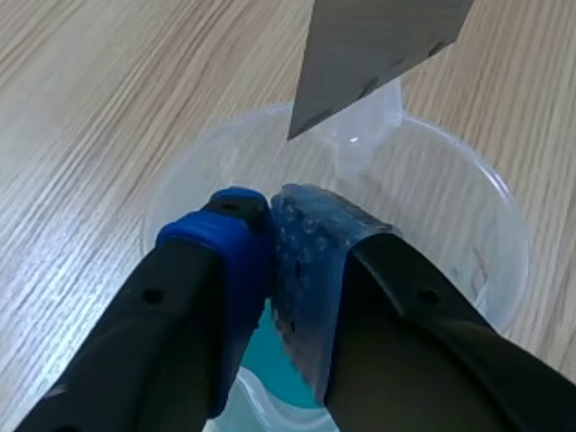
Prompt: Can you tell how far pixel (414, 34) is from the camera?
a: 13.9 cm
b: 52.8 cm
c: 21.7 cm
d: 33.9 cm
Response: a: 13.9 cm

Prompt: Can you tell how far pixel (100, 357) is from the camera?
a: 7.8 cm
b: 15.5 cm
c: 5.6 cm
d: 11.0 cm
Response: a: 7.8 cm

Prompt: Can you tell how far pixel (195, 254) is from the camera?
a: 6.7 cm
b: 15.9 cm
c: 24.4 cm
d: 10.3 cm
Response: d: 10.3 cm

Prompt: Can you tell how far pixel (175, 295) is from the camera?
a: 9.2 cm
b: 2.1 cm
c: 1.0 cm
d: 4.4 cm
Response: a: 9.2 cm

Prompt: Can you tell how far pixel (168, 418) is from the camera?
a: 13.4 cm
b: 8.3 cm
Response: b: 8.3 cm

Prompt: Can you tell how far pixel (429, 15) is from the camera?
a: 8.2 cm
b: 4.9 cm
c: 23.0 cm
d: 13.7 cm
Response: d: 13.7 cm

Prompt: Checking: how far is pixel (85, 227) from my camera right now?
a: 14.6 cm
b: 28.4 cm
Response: b: 28.4 cm

